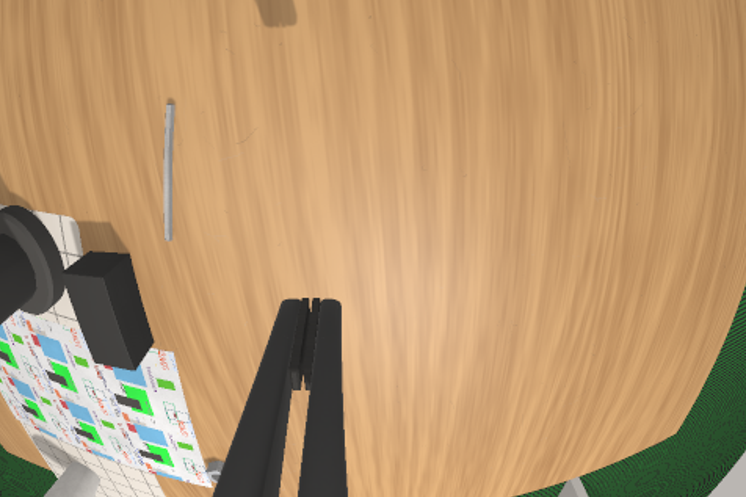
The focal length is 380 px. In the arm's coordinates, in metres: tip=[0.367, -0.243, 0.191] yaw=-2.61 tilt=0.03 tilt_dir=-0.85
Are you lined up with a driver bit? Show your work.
Driver bit: at (168, 171)
Where the gripper would land: (331, 185)
Gap right in the image: about -0.095 m
Gap up in the image: about 0.012 m
Image right, in the arm's axes = (cos(yaw), sin(yaw)) = (cos(-2.61), sin(-2.61)) = (-0.862, -0.507)
Image up, in the arm's axes = (-sin(yaw), cos(yaw)) = (0.507, -0.862)
Move = gap right * image right + gap up * image up = -0.095 * (-0.862, -0.507) + 0.012 * (0.507, -0.862) = (0.088, 0.038) m
Goal = tip + move = (0.367, -0.243) + (0.088, 0.038) = (0.455, -0.205) m
Length of the move = sqrt(0.088^2 + 0.038^2) = 0.096 m
Lined up (within 0.02 m)? 0.096 >= 0.02, so no
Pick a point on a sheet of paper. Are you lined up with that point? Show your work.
Sheet of paper: at (94, 397)
Where the gripper would land: (331, 185)
Gap right in the image: about -0.237 m
Gap up in the image: about -0.206 m
Image right, in the arm's axes = (cos(yaw), sin(yaw)) = (cos(-2.61), sin(-2.61)) = (-0.862, -0.507)
Image up, in the arm's axes = (-sin(yaw), cos(yaw)) = (0.507, -0.862)
Move = gap right * image right + gap up * image up = -0.237 * (-0.862, -0.507) + (-0.206) * (0.507, -0.862) = (0.100, 0.298) m
Goal = tip + move = (0.367, -0.243) + (0.100, 0.298) = (0.467, 0.055) m
Length of the move = sqrt(0.100^2 + 0.298^2) = 0.314 m
Lined up (within 0.02 m)? 0.314 >= 0.02, so no
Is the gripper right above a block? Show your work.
Block: at (108, 309)
Where the gripper would land: (331, 185)
Gap right in the image: about -0.142 m
Gap up in the image: about -0.068 m
Image right, in the arm's axes = (cos(yaw), sin(yaw)) = (cos(-2.61), sin(-2.61)) = (-0.862, -0.507)
Image up, in the arm's axes = (-sin(yaw), cos(yaw)) = (0.507, -0.862)
Move = gap right * image right + gap up * image up = -0.142 * (-0.862, -0.507) + (-0.068) * (0.507, -0.862) = (0.088, 0.131) m
Goal = tip + move = (0.367, -0.243) + (0.088, 0.131) = (0.455, -0.112) m
Length of the move = sqrt(0.088^2 + 0.131^2) = 0.158 m
Lined up (within 0.02 m)? 0.158 >= 0.02, so no
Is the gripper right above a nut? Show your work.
Nut: at (212, 469)
Where the gripper would land: (331, 185)
Gap right in the image: about -0.124 m
Gap up in the image: about -0.275 m
Image right, in the arm's axes = (cos(yaw), sin(yaw)) = (cos(-2.61), sin(-2.61)) = (-0.862, -0.507)
Image up, in the arm's axes = (-sin(yaw), cos(yaw)) = (0.507, -0.862)
Move = gap right * image right + gap up * image up = -0.124 * (-0.862, -0.507) + (-0.275) * (0.507, -0.862) = (-0.033, 0.300) m
Goal = tip + move = (0.367, -0.243) + (-0.033, 0.300) = (0.334, 0.057) m
Length of the move = sqrt((-0.033)^2 + 0.300^2) = 0.302 m
Lined up (within 0.02 m)? 0.302 >= 0.02, so no
